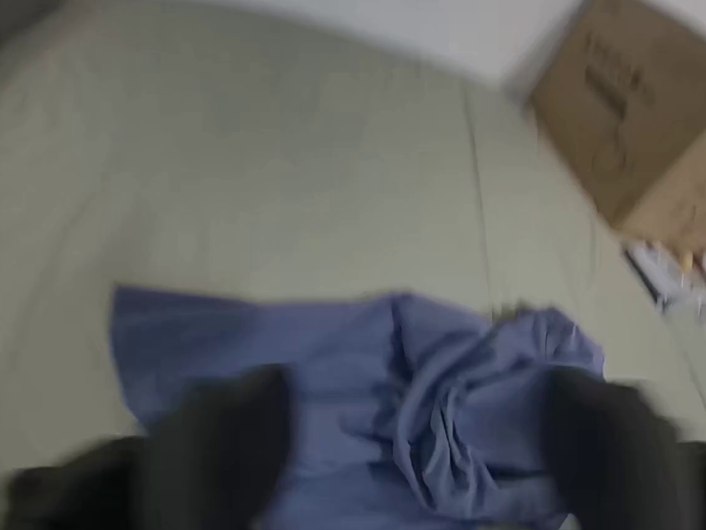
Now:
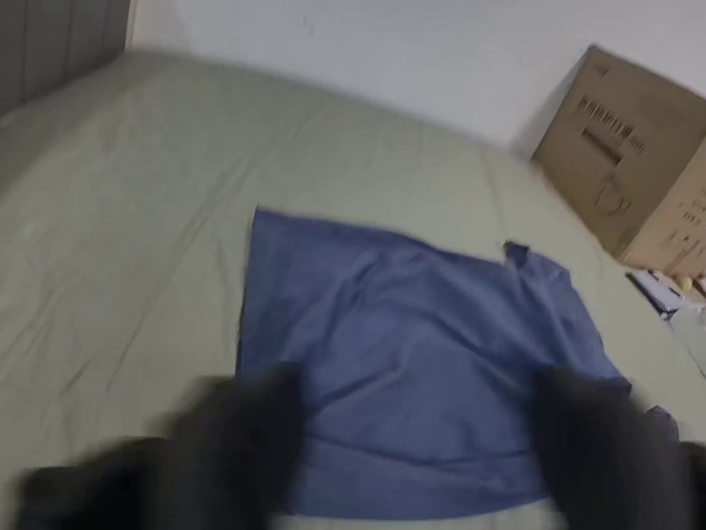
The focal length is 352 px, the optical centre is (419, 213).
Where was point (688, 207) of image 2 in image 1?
[701, 178]
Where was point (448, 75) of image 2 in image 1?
[430, 2]
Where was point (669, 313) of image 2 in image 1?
[665, 302]
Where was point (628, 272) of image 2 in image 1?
[624, 246]
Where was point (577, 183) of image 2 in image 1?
[574, 134]
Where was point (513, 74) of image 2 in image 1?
[507, 5]
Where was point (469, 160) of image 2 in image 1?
[447, 101]
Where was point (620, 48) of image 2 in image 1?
out of view
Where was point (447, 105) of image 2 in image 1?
[428, 36]
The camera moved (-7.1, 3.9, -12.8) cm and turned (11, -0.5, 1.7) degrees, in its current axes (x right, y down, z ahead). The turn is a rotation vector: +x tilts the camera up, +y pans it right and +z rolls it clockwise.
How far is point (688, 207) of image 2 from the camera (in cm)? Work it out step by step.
In image 1: (701, 178)
Lens distortion: too large to triangulate
Depth by eye ≈ 78.0 cm
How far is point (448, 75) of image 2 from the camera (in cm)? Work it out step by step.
In image 1: (430, 2)
Lens distortion: too large to triangulate
Depth by eye ≈ 109.7 cm
